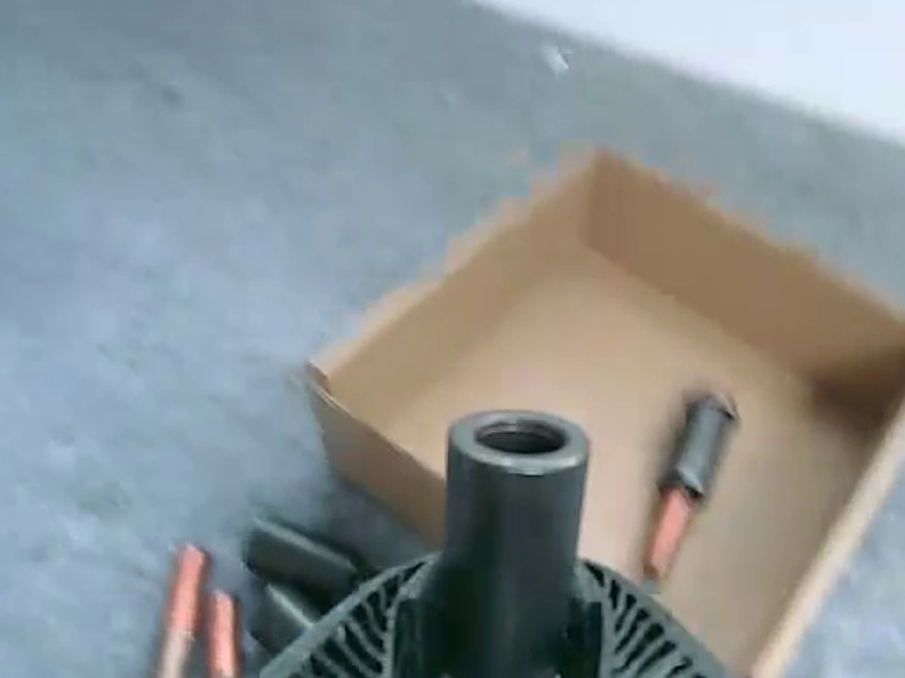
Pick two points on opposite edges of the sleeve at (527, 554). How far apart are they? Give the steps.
Physical span ≈ 1.9 cm
Opposite edges: (443, 543), (575, 561)
Span in the image = √((575 − 443)² + (561 − 543)²) = 133 px
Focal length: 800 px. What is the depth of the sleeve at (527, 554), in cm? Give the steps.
Distance from the camera = focal length × physical span ÷ span in the image = 800 × 1.9 ÷ 133 = 11.4 cm
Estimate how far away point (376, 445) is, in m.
0.24
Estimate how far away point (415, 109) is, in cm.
39.8
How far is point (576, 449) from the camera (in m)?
0.11
